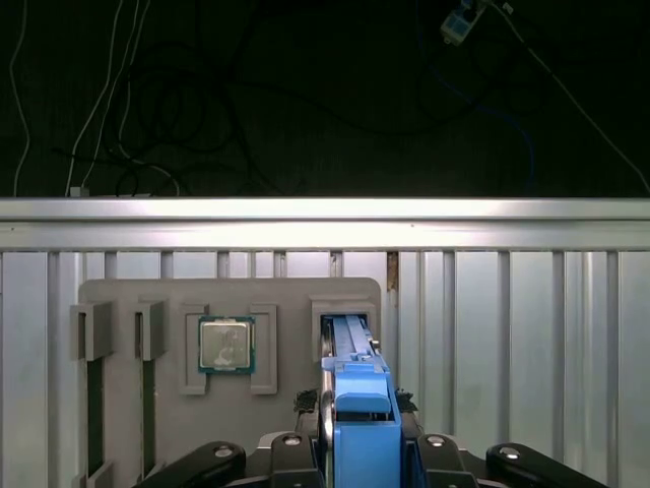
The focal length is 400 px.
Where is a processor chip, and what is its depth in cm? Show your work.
Location: (226, 351)
Endpoints: (199, 344), (253, 344)
Span in pixels = 253 - 199 = 54 px
True span ≈ 3.6 cm
Distance = focal length · true span / span in pixels = 400 · 3.6 / 54 = 26.7 cm
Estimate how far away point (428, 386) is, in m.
0.29
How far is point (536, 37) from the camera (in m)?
1.11
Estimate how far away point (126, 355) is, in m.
0.27
